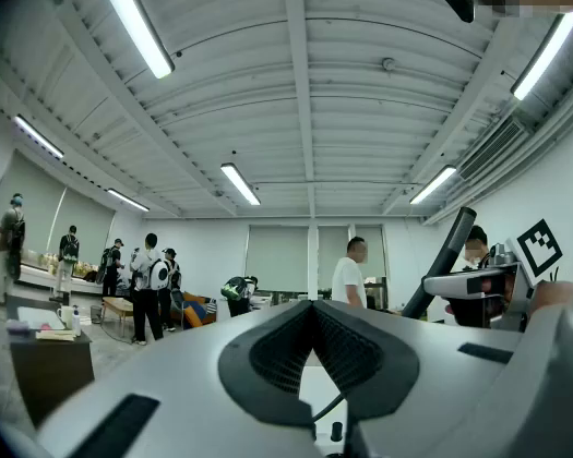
1. is the spot at pixel <378, 152> behind the spot at pixel <273, 242> depth-wise
No
2. Is the distance from the camera to the spot at pixel <239, 172> greater than the distance to the spot at pixel <180, 253>?
No
3. Compare the depth of the spot at pixel <330, 232> and the spot at pixel <388, 170>; which is closer to the camera?
spot at pixel <388, 170>
